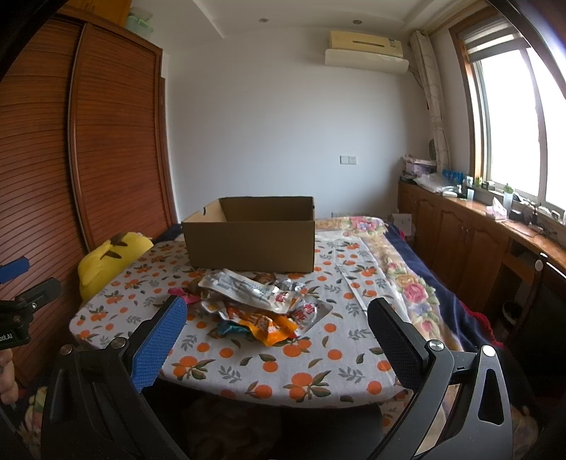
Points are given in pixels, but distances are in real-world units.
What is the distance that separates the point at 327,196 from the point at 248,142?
1.005m

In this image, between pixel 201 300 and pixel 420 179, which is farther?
pixel 420 179

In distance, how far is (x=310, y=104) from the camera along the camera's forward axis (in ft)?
6.219

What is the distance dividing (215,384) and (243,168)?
2175mm

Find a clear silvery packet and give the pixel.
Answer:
(240, 284)

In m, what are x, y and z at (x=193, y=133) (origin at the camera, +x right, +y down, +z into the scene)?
(-0.920, -1.097, 2.081)

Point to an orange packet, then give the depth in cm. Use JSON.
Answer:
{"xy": [268, 327], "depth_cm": 29.8}

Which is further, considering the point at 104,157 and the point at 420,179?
the point at 420,179

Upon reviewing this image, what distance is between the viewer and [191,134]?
2086mm

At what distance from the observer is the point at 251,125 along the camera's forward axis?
2.019 meters

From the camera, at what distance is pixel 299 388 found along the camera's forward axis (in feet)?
0.732

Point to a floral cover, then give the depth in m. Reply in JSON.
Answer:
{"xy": [406, 275], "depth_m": 0.836}

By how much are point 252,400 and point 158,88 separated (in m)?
1.625

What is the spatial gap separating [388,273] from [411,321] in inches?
12.07

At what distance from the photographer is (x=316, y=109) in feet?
6.258

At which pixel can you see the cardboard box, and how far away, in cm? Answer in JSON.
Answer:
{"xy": [250, 240], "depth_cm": 46.6}

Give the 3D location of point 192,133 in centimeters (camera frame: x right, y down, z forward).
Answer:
(-92.8, -109.7, 207.9)

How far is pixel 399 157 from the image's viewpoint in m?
1.990

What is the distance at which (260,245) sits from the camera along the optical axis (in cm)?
46.8

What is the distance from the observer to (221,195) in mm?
2327

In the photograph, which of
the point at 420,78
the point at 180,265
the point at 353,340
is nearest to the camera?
the point at 353,340
